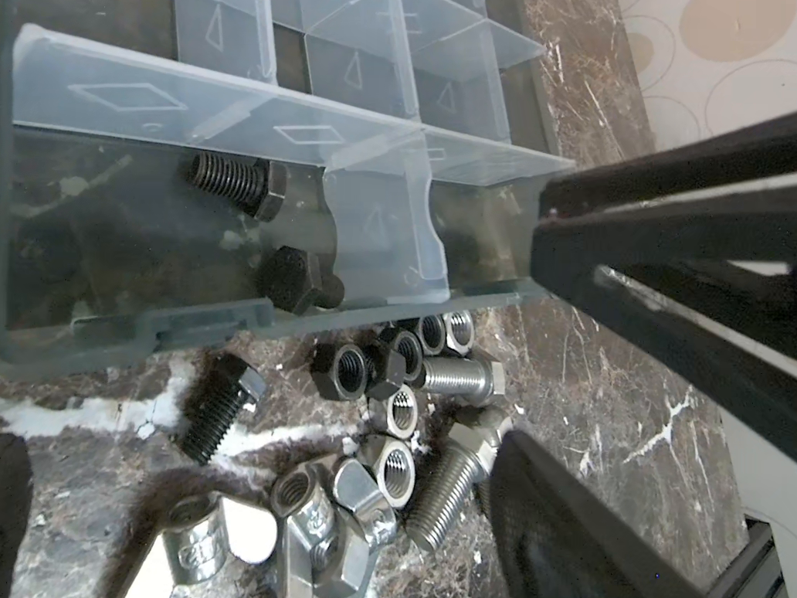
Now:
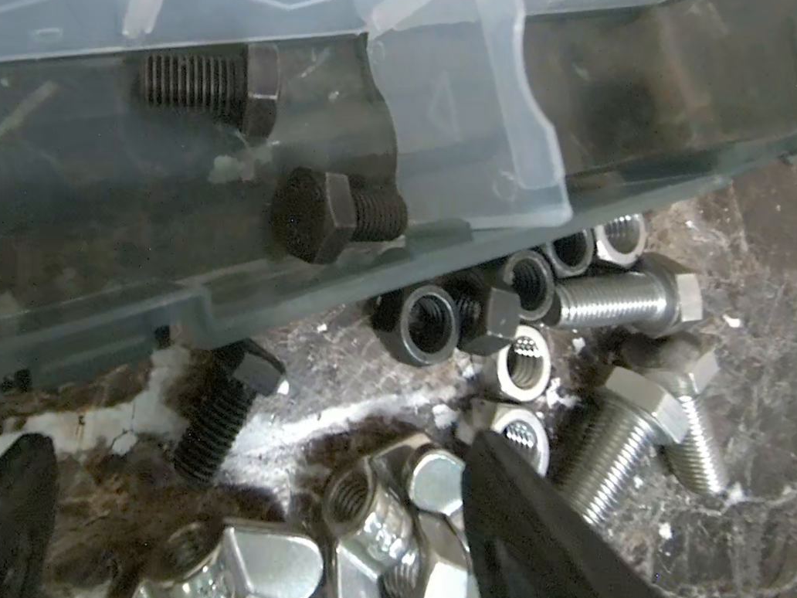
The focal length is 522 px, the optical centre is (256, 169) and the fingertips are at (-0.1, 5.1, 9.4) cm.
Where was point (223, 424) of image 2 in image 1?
[224, 417]
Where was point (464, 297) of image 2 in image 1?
[369, 358]
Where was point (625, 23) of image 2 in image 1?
[465, 194]
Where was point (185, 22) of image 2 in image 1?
[233, 137]
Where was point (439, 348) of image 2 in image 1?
[355, 389]
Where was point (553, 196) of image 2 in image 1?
[440, 284]
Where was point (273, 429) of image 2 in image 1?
[242, 436]
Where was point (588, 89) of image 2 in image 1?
[443, 232]
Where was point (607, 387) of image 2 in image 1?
[449, 437]
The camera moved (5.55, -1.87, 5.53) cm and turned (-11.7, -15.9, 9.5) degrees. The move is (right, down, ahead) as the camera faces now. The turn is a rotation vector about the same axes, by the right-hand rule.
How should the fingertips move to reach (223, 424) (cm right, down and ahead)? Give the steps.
Match in image 1: (224, 417)
Lens distortion: small
With the camera's turn undone = (224, 417) rotated by (11.7, 15.9, -9.5) degrees = (399, 292)
Disparity in x = 399 - 223 = 176 px
Pixels from centre = 399 - 256 = 143 px
Depth = (focal length × move right - pixels from centre × move ahead) / disparity = (522 × 5.55 - 143 × 5.53) / 176 = (2897.1 - 790.79) / 176 = 2106.31 / 176 = 12.0 cm
Right of the camera ≈ -0.8 cm
Down from the camera ≈ 5.5 cm
From the fingertips = (right, down, depth) - fingertips = (-0.8, 5.5, 12.0) - (-0.1, 5.1, 9.4) = (-0.7, 0.4, 2.6) cm
Would the fingertips close on that exact spot? no
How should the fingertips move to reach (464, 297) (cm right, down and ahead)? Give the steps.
Match in image 1: (369, 358)
Lens distortion: small
With the camera's turn undone = (369, 358) rotated by (11.7, 15.9, -9.5) degrees = (548, 224)
Disparity in x = 548 - 464 = 84 px
Pixels from centre = 548 - 256 = 292 px
Depth = (focal length × move right - pixels from centre × move ahead) / disparity = (522 × 5.55 - 292 × 5.53) / 84 = (2897.1 - 1614.76) / 84 = 1282.34 / 84 = 15.3 cm
Right of the camera ≈ 6.1 cm
Down from the camera ≈ 3.5 cm
From the fingertips = (right, down, depth) - fingertips = (6.1, 3.5, 15.3) - (-0.1, 5.1, 9.4) = (6.2, -1.6, 5.9) cm
Would the fingertips close on that exact spot? no
